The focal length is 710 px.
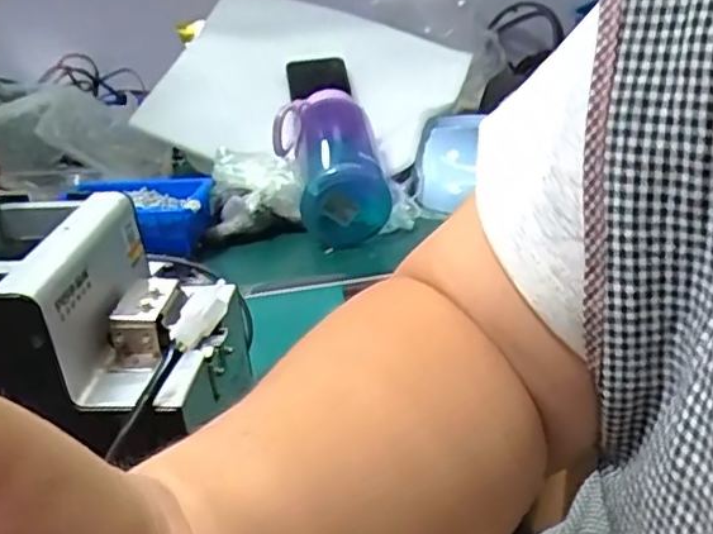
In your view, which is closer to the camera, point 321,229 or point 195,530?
point 195,530

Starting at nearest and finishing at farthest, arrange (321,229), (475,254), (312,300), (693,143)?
1. (693,143)
2. (475,254)
3. (312,300)
4. (321,229)

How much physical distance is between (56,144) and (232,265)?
12.18 inches

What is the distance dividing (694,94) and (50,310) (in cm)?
28.6

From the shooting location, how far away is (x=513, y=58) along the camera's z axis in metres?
1.14

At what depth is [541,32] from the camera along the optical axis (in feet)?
3.92

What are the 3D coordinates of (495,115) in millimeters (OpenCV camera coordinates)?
(64, -70, 326)

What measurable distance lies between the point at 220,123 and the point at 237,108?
0.04 metres

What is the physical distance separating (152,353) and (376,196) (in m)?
0.34

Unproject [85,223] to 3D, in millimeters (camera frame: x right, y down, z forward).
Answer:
(-152, -25, 399)

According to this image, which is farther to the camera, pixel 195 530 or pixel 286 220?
pixel 286 220

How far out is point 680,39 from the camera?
215 mm

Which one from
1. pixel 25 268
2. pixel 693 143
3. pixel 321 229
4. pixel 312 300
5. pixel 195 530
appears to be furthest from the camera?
pixel 321 229

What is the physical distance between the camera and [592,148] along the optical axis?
234mm

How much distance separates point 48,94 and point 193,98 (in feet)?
0.63

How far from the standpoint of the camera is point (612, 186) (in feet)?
0.76

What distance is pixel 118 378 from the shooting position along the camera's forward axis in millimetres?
373

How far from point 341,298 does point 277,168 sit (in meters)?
0.19

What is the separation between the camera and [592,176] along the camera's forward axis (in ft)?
0.77

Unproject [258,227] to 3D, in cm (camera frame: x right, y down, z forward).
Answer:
(-10.1, -4.1, 73.4)

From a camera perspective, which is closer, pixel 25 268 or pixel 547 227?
pixel 547 227

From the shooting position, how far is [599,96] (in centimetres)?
23.2

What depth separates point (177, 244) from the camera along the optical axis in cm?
70.7
